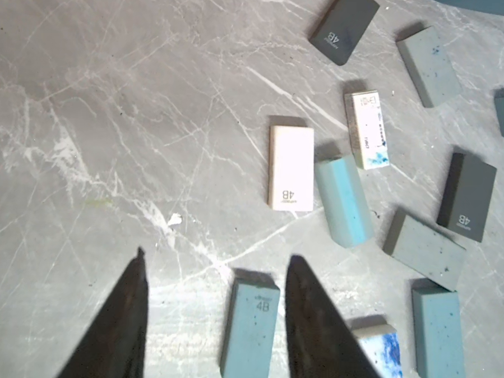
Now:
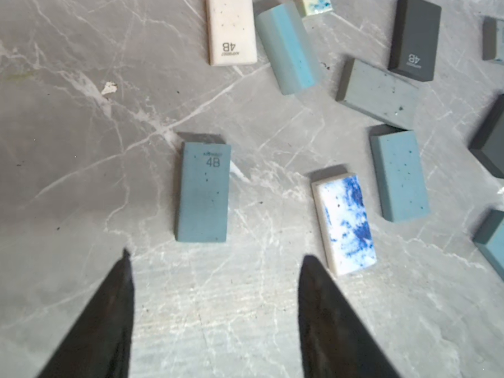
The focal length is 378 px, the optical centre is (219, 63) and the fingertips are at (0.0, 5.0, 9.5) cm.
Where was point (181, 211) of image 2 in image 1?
[228, 348]
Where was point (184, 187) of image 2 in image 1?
[234, 326]
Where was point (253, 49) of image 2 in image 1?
[310, 198]
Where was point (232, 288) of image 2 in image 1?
out of view
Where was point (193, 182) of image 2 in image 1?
[242, 324]
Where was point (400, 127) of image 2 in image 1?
[444, 287]
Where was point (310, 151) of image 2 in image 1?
[353, 298]
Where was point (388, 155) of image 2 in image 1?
[429, 315]
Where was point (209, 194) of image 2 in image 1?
[256, 337]
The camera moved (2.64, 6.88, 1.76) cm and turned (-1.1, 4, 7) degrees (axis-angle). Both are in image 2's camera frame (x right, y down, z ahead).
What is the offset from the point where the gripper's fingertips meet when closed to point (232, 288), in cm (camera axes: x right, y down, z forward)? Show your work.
Same point in image 1: out of view, so can't triangulate
Depth ≈ 19.1 cm
Right of the camera ≈ 0.6 cm
Down from the camera ≈ 10.7 cm
Offset = (right, down, depth) − fingertips = (0.6, 10.7, 19.1) − (0.0, 5.0, 9.5) = (0.6, 5.7, 9.6) cm
Between the fingers? no
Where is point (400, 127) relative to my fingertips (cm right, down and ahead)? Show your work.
Same point in image 1: (444, 287)
Lens distortion: small, but non-square pixels can throw off triangulation
Depth ≈ 21.5 cm
Right of the camera ≈ 10.3 cm
Down from the camera ≈ 3.4 cm
Offset = (right, down, depth) − fingertips = (10.3, 3.4, 21.5) − (0.0, 5.0, 9.5) = (10.3, -1.6, 12.0) cm
Between the fingers? no
